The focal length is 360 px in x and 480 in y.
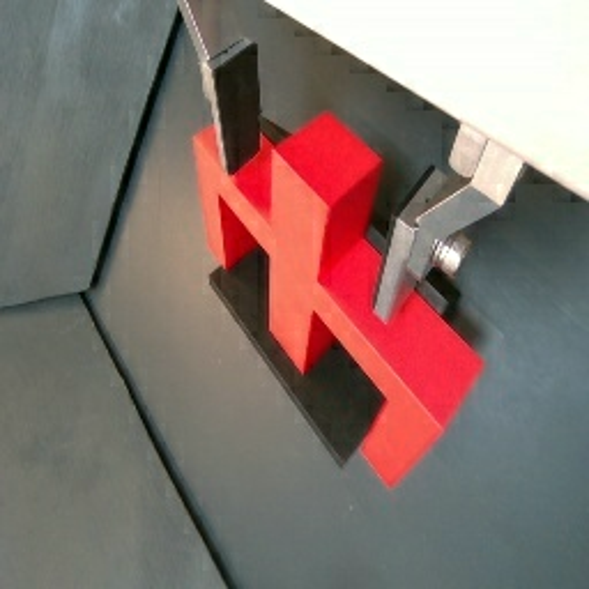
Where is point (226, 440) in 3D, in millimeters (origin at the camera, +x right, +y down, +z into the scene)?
(-48, 86, 279)

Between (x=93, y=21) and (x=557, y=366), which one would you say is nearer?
(x=557, y=366)

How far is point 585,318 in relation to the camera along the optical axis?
0.529 ft

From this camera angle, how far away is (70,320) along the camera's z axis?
1.197 ft

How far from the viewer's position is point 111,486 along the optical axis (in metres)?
0.302

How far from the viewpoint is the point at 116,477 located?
30.4 centimetres

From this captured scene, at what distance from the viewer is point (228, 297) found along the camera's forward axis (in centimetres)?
22.5

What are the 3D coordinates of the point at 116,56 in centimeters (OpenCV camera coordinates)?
(-14.0, -14.5, 28.9)

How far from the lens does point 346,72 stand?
21.8 centimetres

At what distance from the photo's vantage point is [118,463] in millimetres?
309

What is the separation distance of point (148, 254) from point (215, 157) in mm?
170

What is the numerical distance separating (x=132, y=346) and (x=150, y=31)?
0.207 metres

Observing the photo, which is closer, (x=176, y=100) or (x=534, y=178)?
(x=534, y=178)

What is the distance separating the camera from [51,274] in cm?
35.3

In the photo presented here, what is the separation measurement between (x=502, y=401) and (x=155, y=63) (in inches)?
12.08

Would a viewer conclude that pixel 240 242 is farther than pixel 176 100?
No

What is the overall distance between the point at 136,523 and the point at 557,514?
0.939 feet

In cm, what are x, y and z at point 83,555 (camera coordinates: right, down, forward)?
(-16.1, 15.5, 28.0)

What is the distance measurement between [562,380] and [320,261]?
124mm

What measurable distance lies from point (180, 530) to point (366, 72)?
28.8 cm

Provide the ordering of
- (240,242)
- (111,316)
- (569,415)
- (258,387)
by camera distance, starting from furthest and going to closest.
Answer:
1. (111,316)
2. (258,387)
3. (240,242)
4. (569,415)

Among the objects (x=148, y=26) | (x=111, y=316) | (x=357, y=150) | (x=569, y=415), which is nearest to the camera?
(x=357, y=150)

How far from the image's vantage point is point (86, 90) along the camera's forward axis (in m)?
0.296
